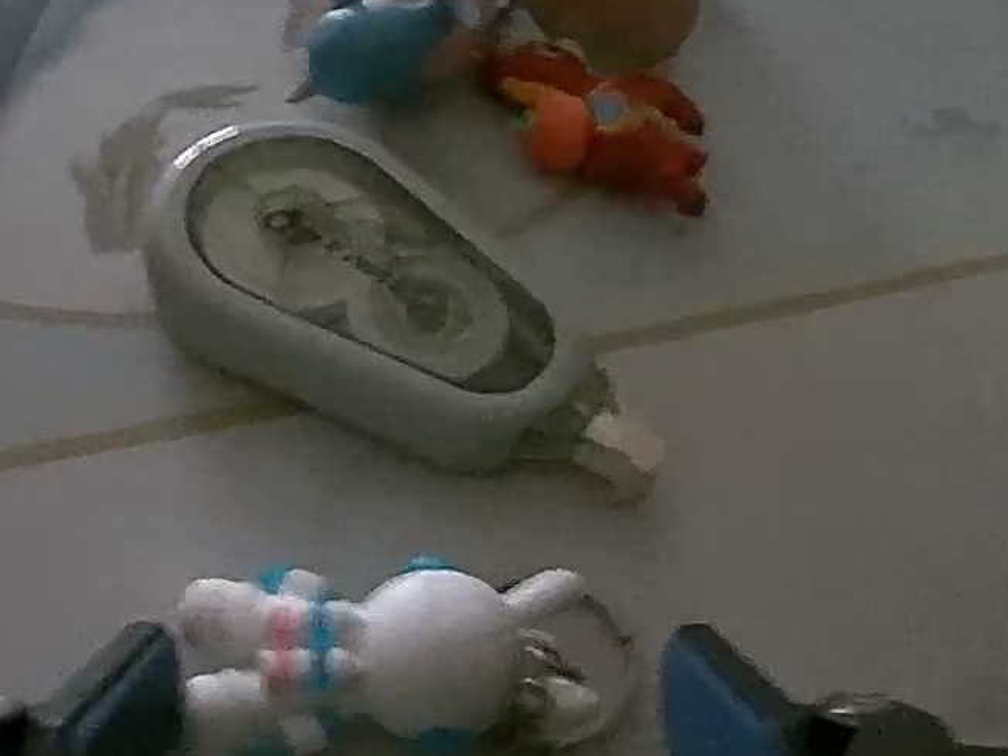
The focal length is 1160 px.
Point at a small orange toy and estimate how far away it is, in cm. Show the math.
Pixel: (626, 132)
Edge pixels: (489, 89), (705, 155)
Span in the image = √((705 − 489)² + (155 − 89)²) = 226 px
True span ≈ 4.7 cm
Depth = focal length × true span ÷ span in the image = 1160 × 4.7 ÷ 226 = 24.1 cm
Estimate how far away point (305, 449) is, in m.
0.19
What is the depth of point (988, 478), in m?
0.21
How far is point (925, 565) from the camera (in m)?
0.19
